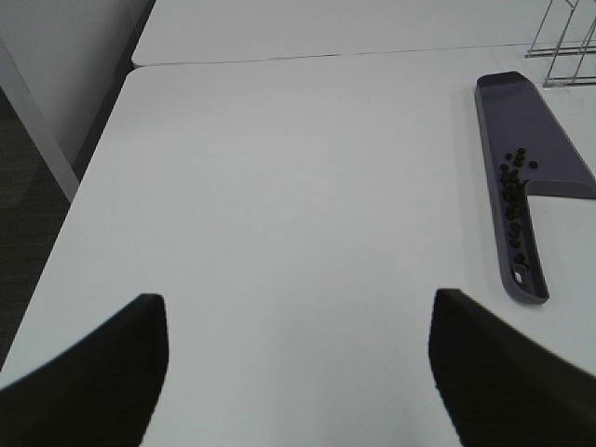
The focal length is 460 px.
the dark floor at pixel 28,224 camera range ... 164.5 cm.
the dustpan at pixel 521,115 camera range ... 56.1 cm.
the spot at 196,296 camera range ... 42.1 cm.
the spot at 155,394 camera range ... 11.1 cm.
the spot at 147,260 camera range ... 45.1 cm.
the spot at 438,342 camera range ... 11.4 cm.
